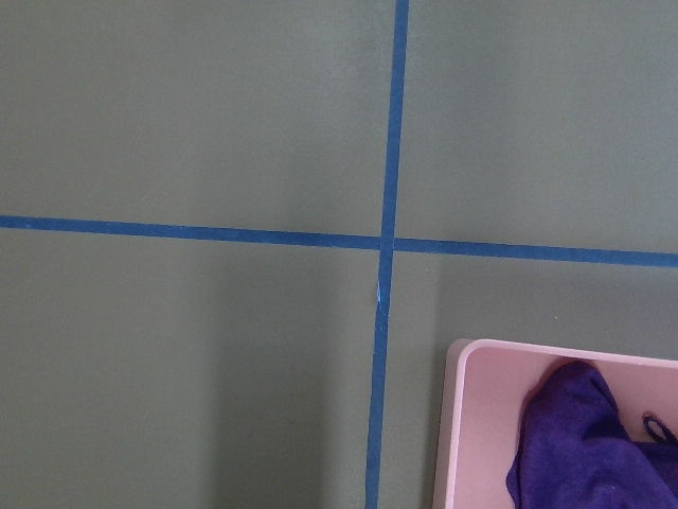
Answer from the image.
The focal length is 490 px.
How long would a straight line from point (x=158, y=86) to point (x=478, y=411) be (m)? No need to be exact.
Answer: 0.35 m.
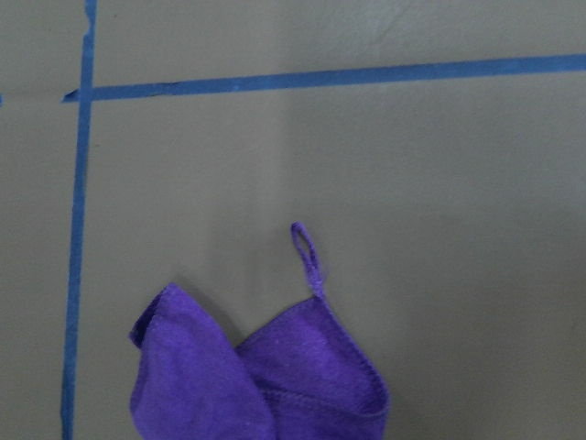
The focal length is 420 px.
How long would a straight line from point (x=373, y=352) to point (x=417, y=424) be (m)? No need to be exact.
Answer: 0.05 m.
